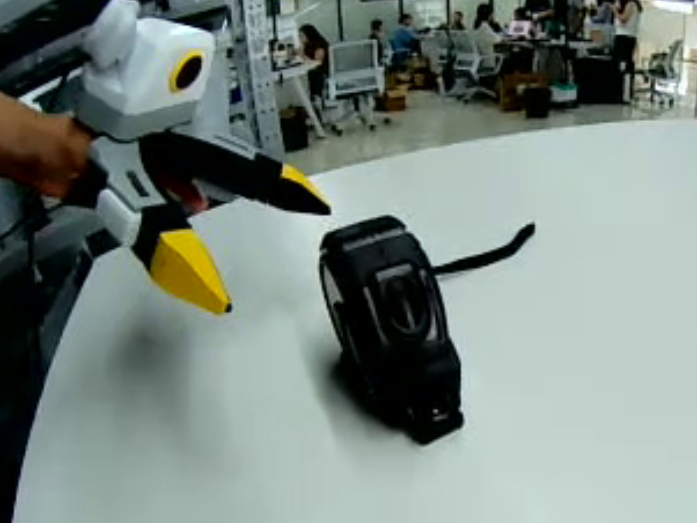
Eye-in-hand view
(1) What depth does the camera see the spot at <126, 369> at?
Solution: 33.8 cm
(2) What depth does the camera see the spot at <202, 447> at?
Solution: 24.8 cm
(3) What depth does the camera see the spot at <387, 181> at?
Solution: 57.8 cm
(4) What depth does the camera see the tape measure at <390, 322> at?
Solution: 21.2 cm
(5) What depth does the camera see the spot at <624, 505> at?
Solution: 15.7 cm
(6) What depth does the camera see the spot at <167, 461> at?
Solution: 24.3 cm
